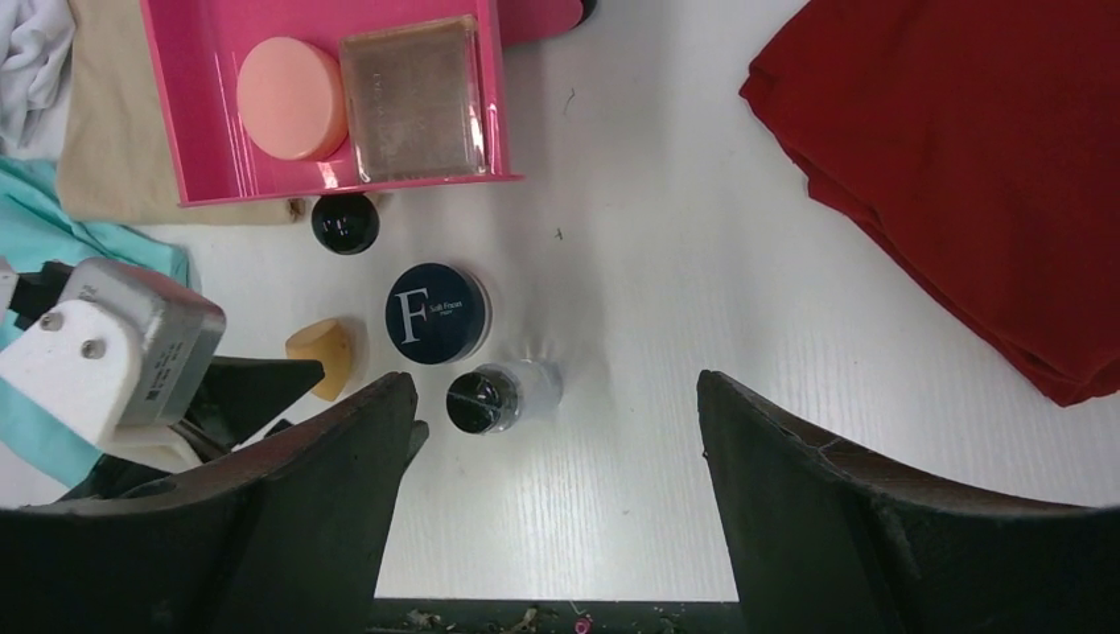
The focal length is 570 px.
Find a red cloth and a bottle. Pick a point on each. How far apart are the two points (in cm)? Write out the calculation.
Red cloth: at (935, 102), depth ~ 27.5 cm
Bottle: at (507, 392), depth ~ 27.6 cm
Difference in the image plane ~ 25.1 cm
Depth difference = 27.6 - 27.5 = 0.1 cm
Total distance = sqrt(difference in the image plane**2 + depth difference**2) = sqrt(25.1**2 + 0.1**2) = 25.1 cm
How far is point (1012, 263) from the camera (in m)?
0.256
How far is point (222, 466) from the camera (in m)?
0.086
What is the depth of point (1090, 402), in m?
0.269
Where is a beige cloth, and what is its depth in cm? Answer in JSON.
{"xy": [118, 188], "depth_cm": 44.7}
